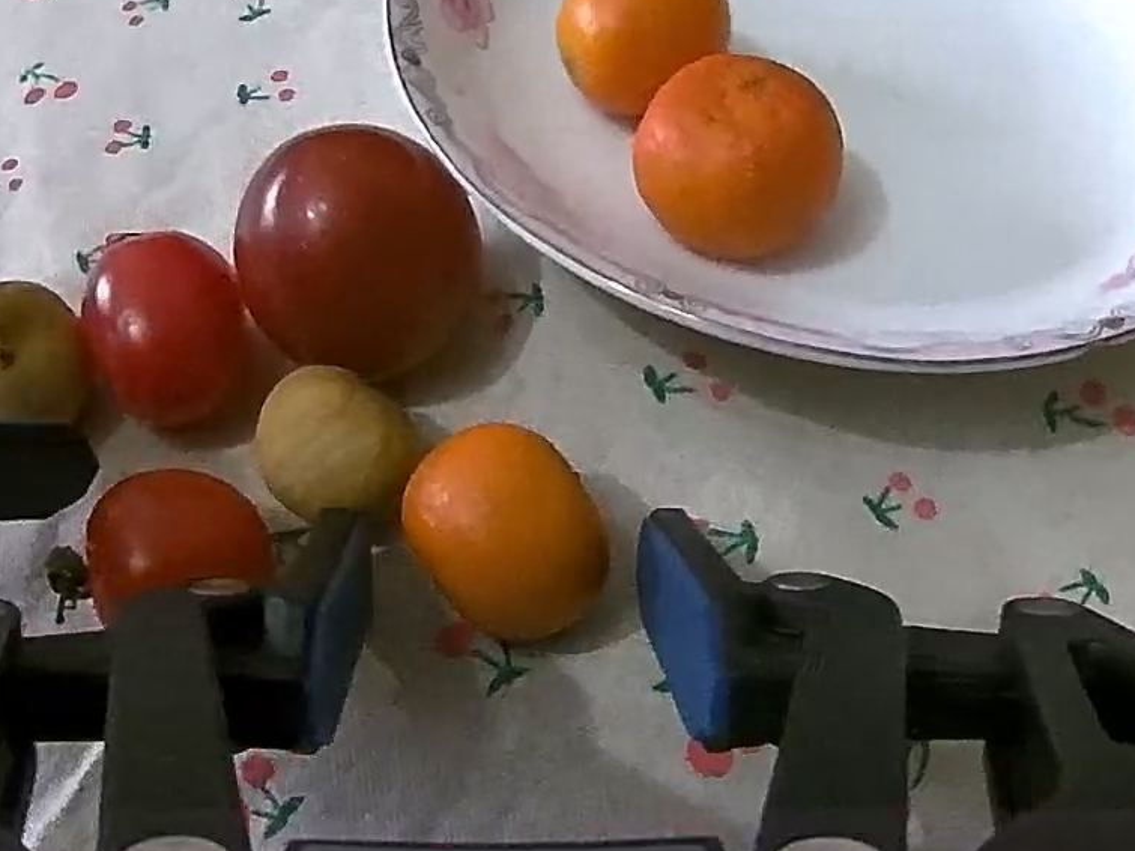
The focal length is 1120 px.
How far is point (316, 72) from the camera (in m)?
0.25
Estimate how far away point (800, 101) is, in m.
0.18
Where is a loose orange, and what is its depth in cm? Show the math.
Pixel: (504, 534)
Edge pixels: (442, 442), (576, 625)
Size in the image = √((576 - 442)² + (625 - 442)²) = 227 px
True size ≈ 3.2 cm
Distance from the camera = focal length · true size / size in the image = 1120 · 3.2 / 227 = 15.8 cm
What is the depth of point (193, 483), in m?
0.16
